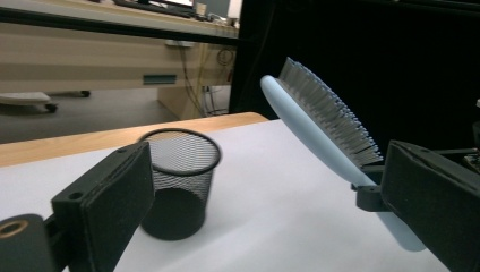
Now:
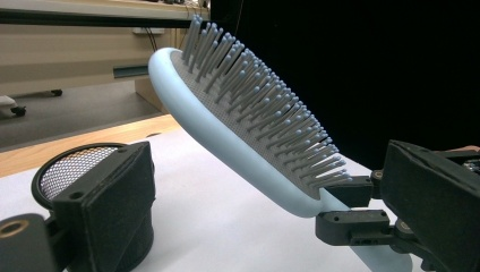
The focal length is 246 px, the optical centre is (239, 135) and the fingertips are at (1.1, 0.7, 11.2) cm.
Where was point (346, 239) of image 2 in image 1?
[379, 206]
